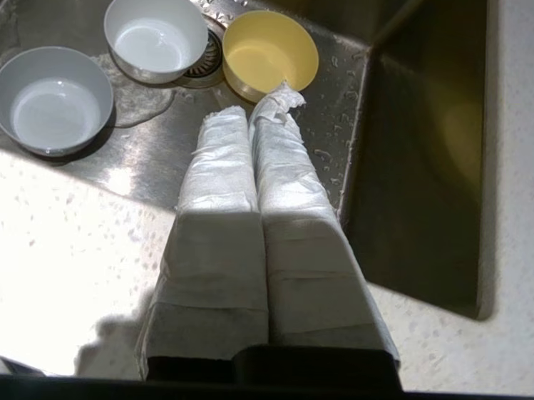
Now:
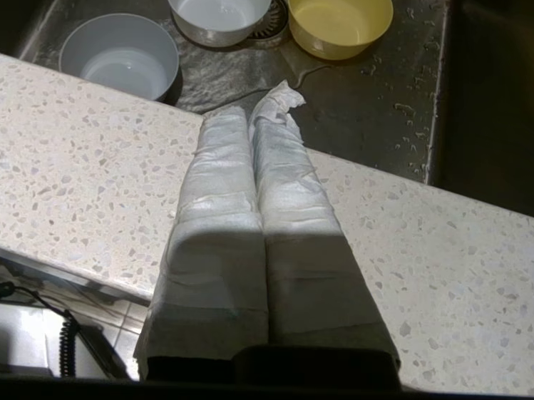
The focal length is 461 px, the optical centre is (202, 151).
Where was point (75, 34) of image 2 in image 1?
[8, 64]
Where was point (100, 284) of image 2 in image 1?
[22, 365]
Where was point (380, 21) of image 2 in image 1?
[306, 69]
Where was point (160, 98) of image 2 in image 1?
[92, 134]
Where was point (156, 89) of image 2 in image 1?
[89, 124]
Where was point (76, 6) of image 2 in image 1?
[11, 29]
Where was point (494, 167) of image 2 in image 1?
[393, 222]
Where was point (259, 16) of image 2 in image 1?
[194, 55]
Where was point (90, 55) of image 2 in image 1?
[24, 84]
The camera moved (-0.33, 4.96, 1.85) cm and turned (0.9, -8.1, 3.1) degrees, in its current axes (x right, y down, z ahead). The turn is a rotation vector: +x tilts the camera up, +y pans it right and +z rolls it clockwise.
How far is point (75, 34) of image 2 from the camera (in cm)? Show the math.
Match in image 1: (8, 64)
Lens distortion: small
Without the rotation = (8, 64) rotated by (-0.9, 8.1, -3.1) degrees = (77, 84)
Disparity in y = 84 - 34 = 50 px
Pixels from centre = 84 - 151 = -67 px
Depth = (focal length * move down - pixels from centre * move ahead) / disparity = (461 * 4.96 - (-67) * 1.85) / 50 = (2286.56 - (-123.95)) / 50 = 2410.51 / 50 = 48.2 cm
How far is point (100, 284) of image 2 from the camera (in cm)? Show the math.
Match in image 1: (22, 365)
Lens distortion: small
Without the rotation = (22, 365) rotated by (-0.9, 8.1, -3.1) degrees = (104, 372)
Disparity in y = 372 - 284 = 88 px
Pixels from centre = 372 - 151 = 221 px
Depth = (focal length * move down - pixels from centre * move ahead) / disparity = (461 * 4.96 - 221 * 1.85) / 88 = (2286.56 - 408.85) / 88 = 1877.71 / 88 = 21.3 cm
